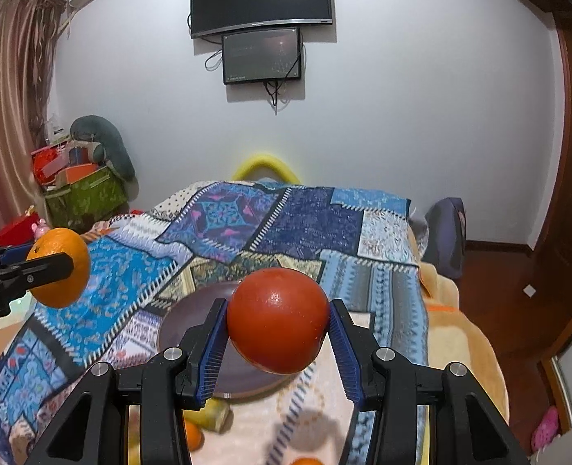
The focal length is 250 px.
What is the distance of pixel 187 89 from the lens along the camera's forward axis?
3.906 ft

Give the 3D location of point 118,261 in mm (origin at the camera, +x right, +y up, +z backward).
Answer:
(-324, -53, -412)

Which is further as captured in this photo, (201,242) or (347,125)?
(347,125)

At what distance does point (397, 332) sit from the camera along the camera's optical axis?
0.299 m

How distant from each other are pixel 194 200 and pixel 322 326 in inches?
22.04

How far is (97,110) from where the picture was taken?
1248mm

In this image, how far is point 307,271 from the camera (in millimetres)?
427

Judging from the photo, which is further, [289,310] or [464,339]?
[464,339]

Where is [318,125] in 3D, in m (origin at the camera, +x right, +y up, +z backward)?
(0.171, 0.563, -1.237)

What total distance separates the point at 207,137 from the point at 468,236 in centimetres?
180.2

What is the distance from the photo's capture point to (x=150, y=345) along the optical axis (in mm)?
279

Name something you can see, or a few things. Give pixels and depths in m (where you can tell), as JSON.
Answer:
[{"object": "patchwork blanket", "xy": [284, 227], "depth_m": 0.546}, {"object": "bed", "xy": [386, 235], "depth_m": 0.494}, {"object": "television", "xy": [260, 4]}]

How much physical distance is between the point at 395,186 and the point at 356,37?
2.825 ft

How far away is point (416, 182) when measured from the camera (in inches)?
51.53

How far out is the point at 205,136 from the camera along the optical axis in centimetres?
132.3

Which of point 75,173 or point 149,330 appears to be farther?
point 75,173

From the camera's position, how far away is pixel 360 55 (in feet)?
3.335

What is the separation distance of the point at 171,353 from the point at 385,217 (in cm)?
53.1
